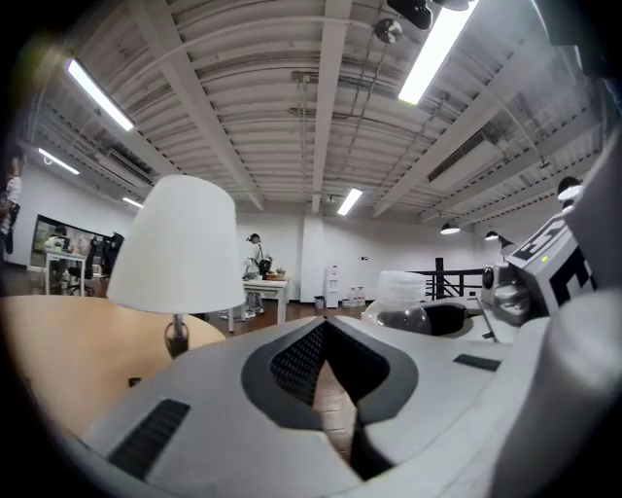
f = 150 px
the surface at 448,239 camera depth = 4.34 meters
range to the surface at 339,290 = 3.84 meters
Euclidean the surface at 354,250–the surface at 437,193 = 2.76 meters
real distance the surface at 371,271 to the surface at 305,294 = 1.94 meters
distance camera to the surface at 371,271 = 3.99 meters
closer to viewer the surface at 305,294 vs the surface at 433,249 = the surface at 305,294
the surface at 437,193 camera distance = 3.10 meters
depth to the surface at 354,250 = 4.04 meters
